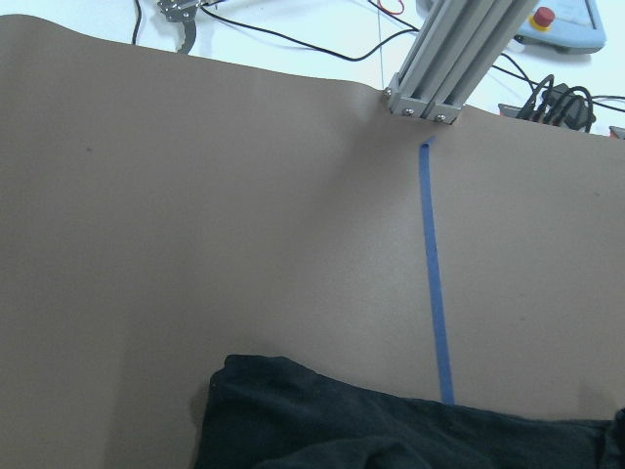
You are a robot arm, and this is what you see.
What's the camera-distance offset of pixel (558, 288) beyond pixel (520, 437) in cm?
7.0
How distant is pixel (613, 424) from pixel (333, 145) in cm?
30.0
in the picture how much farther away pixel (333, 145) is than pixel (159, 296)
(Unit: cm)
8.7
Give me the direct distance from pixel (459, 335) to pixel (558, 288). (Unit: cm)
10.6
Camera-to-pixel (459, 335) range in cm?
34.2
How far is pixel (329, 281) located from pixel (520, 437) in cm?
16.8
